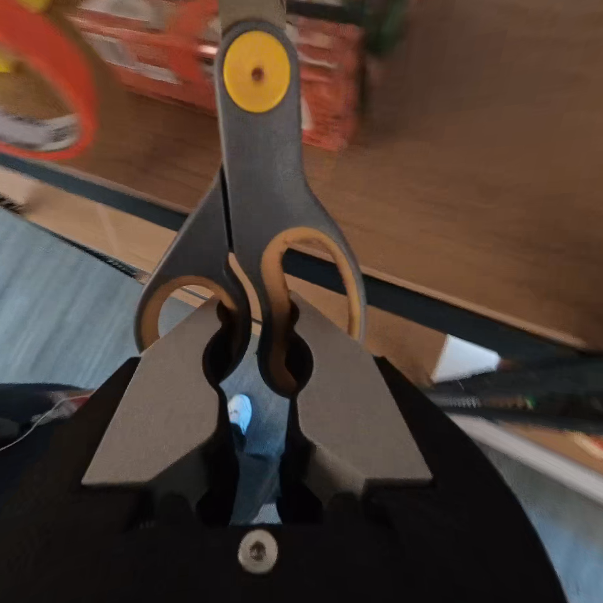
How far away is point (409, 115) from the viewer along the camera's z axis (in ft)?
0.742

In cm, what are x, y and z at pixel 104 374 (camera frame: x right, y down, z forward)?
(-93.9, 35.0, 145.7)

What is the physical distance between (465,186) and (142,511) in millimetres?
220

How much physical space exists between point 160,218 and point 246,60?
214 mm

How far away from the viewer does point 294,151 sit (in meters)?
0.096

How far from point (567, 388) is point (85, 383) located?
1745 millimetres

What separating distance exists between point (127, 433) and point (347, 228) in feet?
0.566

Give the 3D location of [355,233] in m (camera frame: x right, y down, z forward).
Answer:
(0.030, -0.040, 0.209)

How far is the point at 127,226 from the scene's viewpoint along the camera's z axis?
868 mm

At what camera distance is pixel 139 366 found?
0.086 m

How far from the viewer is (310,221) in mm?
105

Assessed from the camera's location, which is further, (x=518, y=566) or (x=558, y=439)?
(x=558, y=439)

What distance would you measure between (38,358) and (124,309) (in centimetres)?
51.7

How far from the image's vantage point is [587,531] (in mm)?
1114

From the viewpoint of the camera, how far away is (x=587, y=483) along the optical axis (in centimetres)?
106.6

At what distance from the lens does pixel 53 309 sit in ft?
5.223

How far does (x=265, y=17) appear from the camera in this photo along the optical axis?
0.277 feet

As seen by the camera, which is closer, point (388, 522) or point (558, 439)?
point (388, 522)

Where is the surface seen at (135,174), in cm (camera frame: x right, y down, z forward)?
(-12.7, -9.5, 24.5)

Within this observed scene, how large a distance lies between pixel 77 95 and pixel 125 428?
208 mm
